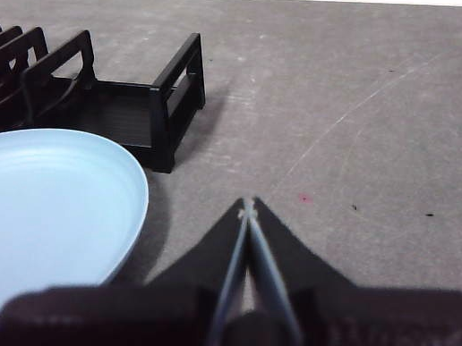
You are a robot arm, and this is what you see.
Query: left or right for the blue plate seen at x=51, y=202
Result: left
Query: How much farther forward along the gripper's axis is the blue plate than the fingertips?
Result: 0.150m
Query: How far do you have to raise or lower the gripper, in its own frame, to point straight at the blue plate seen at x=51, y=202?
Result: down 0.089m
